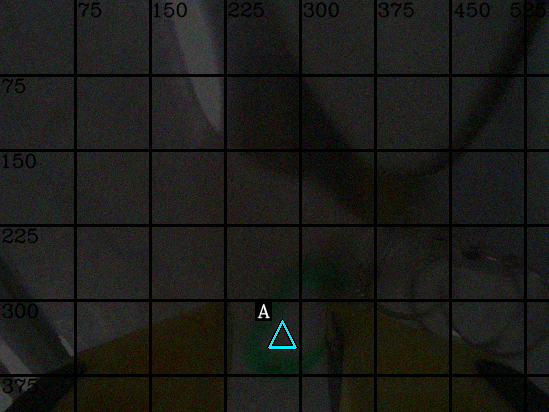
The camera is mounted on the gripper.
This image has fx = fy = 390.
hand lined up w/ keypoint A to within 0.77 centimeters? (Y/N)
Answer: N
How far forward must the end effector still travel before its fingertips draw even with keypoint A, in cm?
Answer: Approximately 1.3 centimeters.
